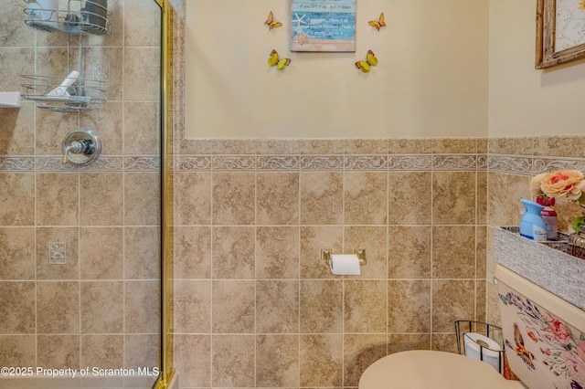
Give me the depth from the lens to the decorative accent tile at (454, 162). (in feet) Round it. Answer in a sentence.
The picture puts the decorative accent tile at (454, 162) at a depth of 5 feet.
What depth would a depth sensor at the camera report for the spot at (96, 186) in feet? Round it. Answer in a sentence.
The spot at (96, 186) appears at a camera distance of 5 feet.
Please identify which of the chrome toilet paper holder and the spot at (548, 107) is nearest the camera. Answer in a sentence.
Comparing how far the chrome toilet paper holder and the spot at (548, 107) are from the camera, the nearer is the spot at (548, 107).
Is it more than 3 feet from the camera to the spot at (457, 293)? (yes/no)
yes
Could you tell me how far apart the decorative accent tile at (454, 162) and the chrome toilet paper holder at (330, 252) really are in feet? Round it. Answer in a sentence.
The Euclidean distance from the decorative accent tile at (454, 162) to the chrome toilet paper holder at (330, 252) measures 2 feet.
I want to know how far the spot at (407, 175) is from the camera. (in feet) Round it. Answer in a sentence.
The estimated depth of the spot at (407, 175) from the camera is 5 feet.
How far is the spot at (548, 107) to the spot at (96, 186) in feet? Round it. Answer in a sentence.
The Euclidean distance from the spot at (548, 107) to the spot at (96, 186) measures 5 feet.
